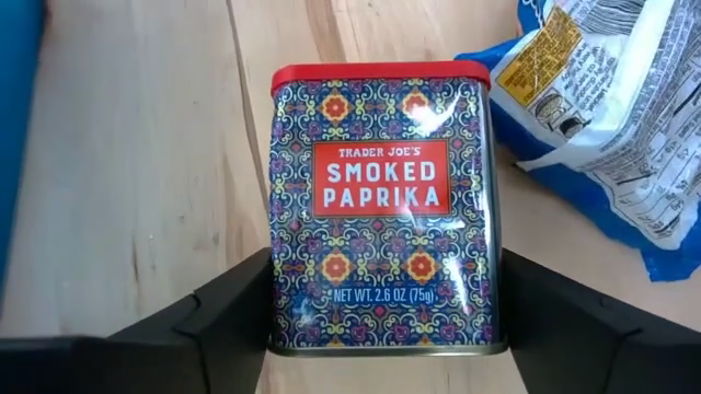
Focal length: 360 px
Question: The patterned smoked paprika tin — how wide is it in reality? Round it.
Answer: 6 cm

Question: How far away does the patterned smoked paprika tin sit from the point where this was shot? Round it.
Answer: 9 cm

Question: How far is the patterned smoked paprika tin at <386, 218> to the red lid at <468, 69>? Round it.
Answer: 4 cm

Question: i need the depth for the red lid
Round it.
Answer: 9 cm

